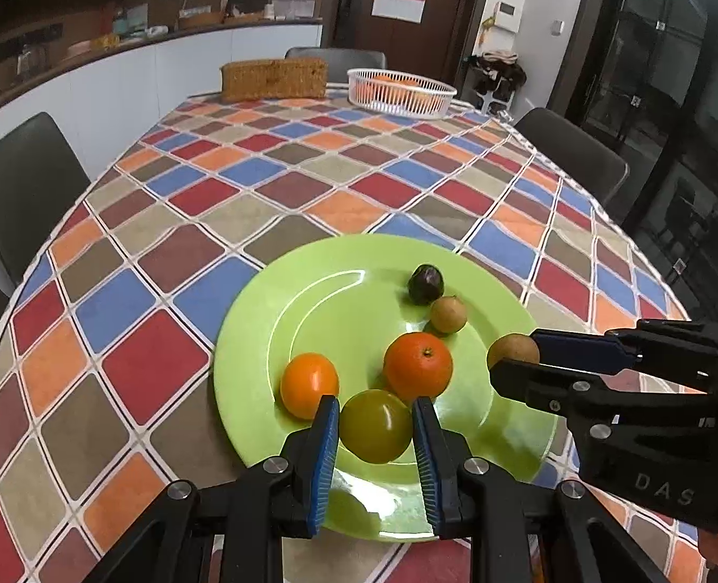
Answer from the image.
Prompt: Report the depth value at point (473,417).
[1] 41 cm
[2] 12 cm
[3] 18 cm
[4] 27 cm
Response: [3]

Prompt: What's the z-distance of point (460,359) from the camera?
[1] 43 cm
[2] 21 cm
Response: [2]

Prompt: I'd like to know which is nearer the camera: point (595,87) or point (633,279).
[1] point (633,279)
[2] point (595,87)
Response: [1]

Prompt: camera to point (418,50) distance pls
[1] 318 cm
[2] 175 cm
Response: [2]

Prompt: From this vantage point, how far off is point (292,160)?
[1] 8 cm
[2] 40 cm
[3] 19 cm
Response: [2]

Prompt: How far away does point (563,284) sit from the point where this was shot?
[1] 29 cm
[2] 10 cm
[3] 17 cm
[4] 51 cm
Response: [1]

